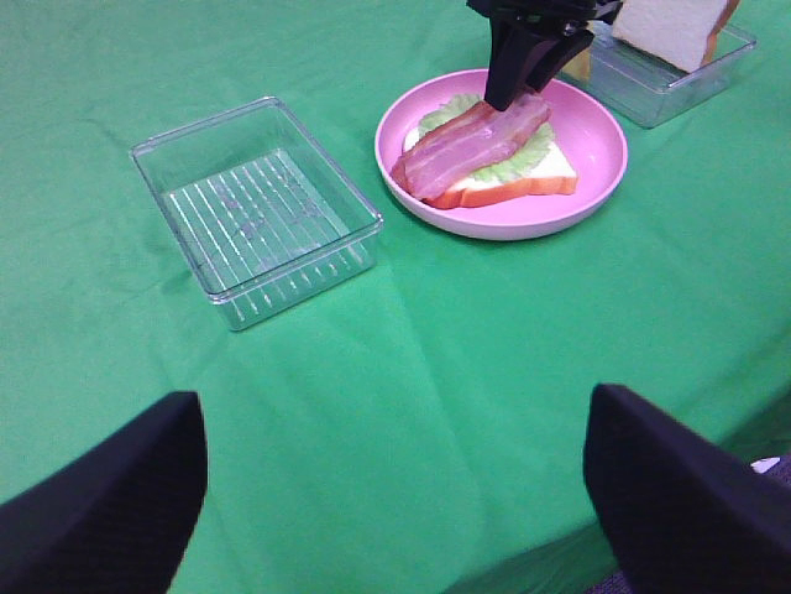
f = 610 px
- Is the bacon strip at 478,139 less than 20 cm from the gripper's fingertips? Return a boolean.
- false
